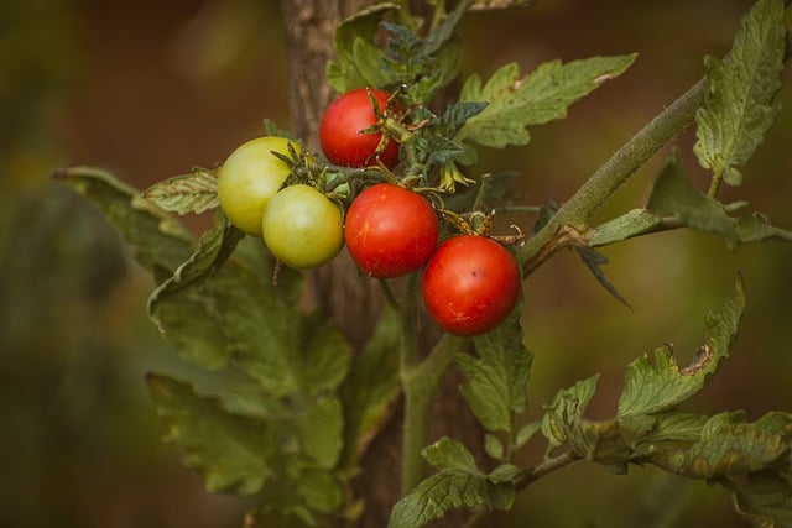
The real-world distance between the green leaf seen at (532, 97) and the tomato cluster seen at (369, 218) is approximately 0.085 meters.
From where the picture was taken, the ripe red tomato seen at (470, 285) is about 0.419 meters away.
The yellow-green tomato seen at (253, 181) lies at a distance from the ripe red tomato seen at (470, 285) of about 0.067 meters.
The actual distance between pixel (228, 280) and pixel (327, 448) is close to 0.066 meters.
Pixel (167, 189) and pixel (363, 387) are 0.119 meters apart.
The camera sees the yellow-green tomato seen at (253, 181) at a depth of 0.429 meters.
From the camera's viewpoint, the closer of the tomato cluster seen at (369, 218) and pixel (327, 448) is the tomato cluster seen at (369, 218).
